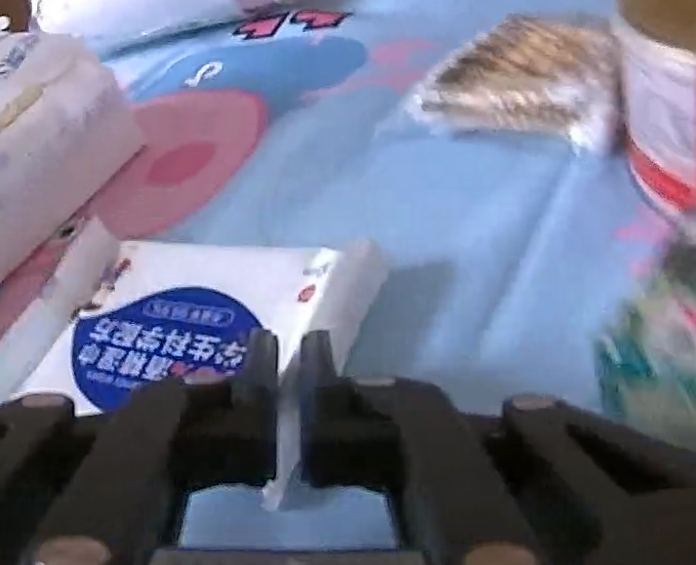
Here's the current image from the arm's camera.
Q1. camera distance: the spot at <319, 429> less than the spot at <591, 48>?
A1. Yes

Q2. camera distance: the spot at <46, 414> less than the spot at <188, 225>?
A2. Yes

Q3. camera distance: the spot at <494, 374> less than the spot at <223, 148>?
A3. Yes

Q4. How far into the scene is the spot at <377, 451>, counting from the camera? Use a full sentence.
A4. The camera sees the spot at <377, 451> at a depth of 93 millimetres.

